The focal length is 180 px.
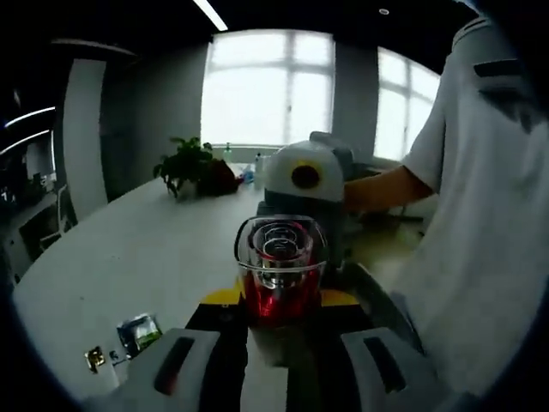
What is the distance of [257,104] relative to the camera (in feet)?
7.026

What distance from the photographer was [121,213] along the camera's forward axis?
73.2 cm

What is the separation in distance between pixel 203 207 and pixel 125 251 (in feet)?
1.511

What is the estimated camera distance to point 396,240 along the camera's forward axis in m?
2.024

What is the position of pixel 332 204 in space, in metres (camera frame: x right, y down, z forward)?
(0.053, -0.001, 0.173)

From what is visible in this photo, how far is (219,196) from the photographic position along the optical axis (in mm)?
1022

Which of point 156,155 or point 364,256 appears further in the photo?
point 156,155

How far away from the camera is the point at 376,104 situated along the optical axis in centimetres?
196.0

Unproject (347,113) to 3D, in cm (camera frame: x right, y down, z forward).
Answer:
(92.0, -122.0, 205.9)

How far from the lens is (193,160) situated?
892mm

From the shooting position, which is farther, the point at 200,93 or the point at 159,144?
the point at 159,144

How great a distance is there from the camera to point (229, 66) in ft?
6.300

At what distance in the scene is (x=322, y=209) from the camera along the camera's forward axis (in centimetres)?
18.0

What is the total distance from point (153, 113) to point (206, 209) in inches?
98.66

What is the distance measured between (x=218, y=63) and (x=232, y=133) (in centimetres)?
112.1

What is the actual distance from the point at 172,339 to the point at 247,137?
8.251 feet

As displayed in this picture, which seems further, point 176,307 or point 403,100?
point 403,100
